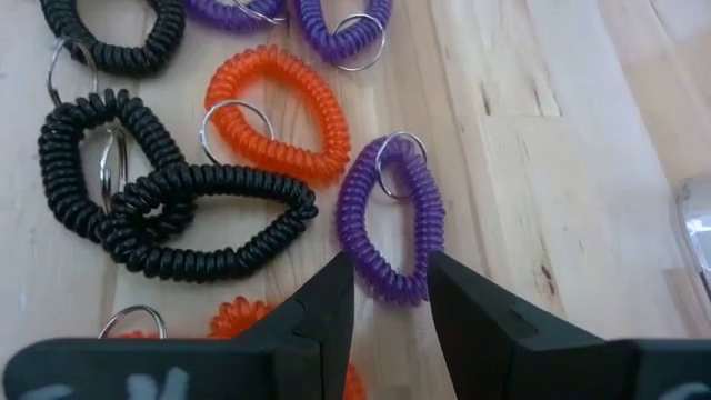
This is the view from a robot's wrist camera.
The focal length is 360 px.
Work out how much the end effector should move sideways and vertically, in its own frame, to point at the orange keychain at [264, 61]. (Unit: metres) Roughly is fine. left: 0.04 metres, up: 0.06 metres
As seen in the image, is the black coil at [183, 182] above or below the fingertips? above
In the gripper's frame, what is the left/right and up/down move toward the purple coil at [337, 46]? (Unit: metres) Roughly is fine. left: 0.02 metres, up: 0.06 metres
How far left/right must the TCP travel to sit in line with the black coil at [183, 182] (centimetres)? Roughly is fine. left: 6 centimetres
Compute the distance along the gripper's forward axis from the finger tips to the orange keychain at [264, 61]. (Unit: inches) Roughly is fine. 2 inches
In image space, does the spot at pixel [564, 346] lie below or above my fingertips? below
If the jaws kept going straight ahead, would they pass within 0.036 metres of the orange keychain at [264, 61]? no
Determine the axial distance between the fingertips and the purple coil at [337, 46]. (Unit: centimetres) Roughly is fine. 6 centimetres
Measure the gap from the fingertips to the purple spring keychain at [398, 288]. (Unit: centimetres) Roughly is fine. 1 centimetre
